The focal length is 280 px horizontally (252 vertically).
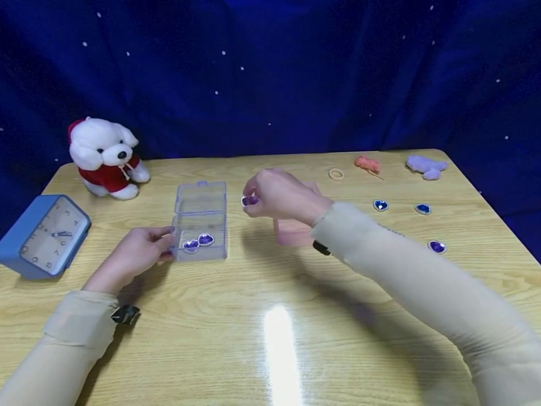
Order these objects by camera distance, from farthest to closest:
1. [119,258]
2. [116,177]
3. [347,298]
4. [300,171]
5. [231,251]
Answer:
[300,171] > [116,177] > [231,251] > [347,298] > [119,258]

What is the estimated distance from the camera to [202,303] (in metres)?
0.461

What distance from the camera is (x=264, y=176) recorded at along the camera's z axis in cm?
39.5

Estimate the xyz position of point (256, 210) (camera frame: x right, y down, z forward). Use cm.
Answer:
(-2.1, 1.3, 41.3)

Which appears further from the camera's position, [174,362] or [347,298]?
[347,298]

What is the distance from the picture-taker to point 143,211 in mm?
605

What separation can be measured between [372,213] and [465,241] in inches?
6.96

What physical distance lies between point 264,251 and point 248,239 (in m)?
0.043

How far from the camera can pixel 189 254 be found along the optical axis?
522mm

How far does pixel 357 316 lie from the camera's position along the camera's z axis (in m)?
0.445

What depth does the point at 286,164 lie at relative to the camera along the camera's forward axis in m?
0.711

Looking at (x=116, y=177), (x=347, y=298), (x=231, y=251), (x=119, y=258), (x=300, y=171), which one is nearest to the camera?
(x=119, y=258)

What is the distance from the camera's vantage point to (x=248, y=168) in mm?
704

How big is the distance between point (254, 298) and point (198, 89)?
0.445 meters

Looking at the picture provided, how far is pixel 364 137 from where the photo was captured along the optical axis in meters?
0.722

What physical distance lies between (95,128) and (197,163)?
9.71 inches

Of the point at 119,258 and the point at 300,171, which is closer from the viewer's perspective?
the point at 119,258

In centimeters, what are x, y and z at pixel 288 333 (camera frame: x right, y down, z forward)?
(2.7, 22.0, 42.9)

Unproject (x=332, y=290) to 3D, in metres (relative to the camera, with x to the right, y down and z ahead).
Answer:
(0.104, 0.163, 0.472)

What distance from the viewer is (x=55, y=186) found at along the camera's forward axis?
642mm

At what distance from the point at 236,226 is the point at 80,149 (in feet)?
1.059

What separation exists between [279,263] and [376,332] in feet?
0.632

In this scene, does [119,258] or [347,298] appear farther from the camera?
[347,298]
